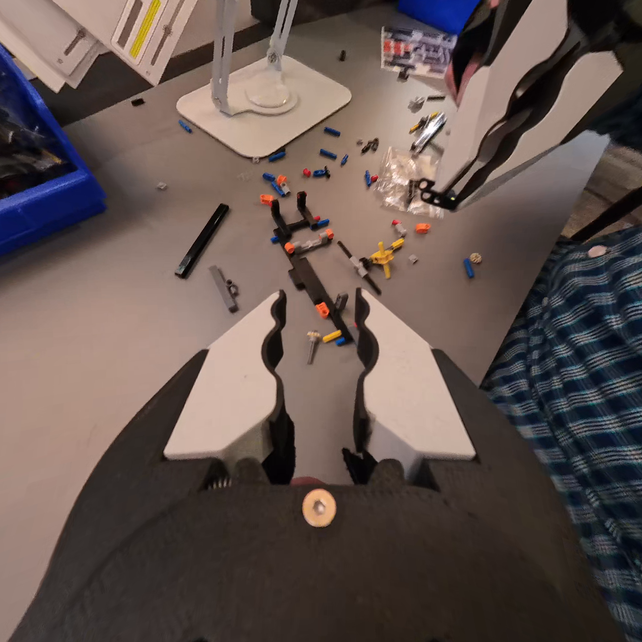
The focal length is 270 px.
(1) Give the depth of the grey table at pixel x=104, y=347 relative to the camera.
Solution: 237 mm.
(2) What distance separates the grey table at pixel x=104, y=347 from the spot at pixel x=47, y=146?
Solution: 201 mm.
(3) distance from camera to the spot at pixel x=347, y=158?
Solution: 366 mm.
(4) How far does the camera sit from the spot at pixel x=498, y=415?
Solution: 70 mm.
(5) Please report the distance between the lens and the spot at pixel x=585, y=312.
Solution: 220 mm.
(6) What's the camera's distance to the spot at pixel x=496, y=168?
Solution: 158 mm.
(7) The spot at pixel x=626, y=135 and the spot at pixel x=347, y=158: distance?
Solution: 287 mm.
(8) Roughly how far is the spot at pixel x=229, y=166 from the spot at pixel x=496, y=168 in the actual scene?
Solution: 305 mm.
